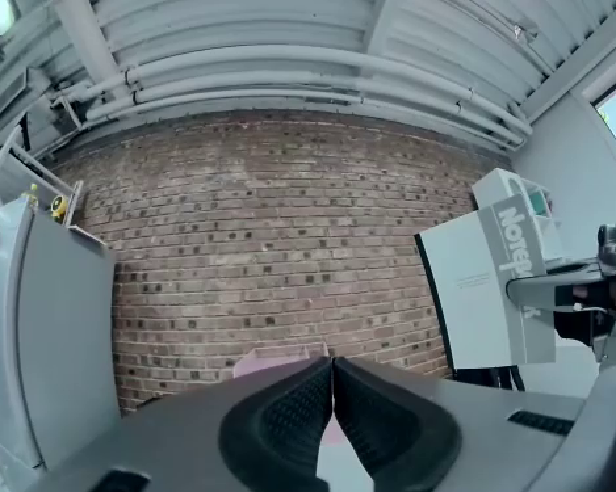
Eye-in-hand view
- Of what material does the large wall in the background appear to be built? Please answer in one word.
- Brick
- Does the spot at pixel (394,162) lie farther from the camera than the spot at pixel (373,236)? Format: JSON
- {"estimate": true}
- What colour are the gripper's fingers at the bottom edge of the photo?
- Black
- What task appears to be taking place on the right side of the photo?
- A gripper holding a notebook
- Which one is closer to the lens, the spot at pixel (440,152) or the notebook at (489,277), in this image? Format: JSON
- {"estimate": "notebook at (489,277)"}
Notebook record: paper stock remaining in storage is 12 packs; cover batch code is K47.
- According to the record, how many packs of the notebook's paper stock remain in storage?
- 12 packs
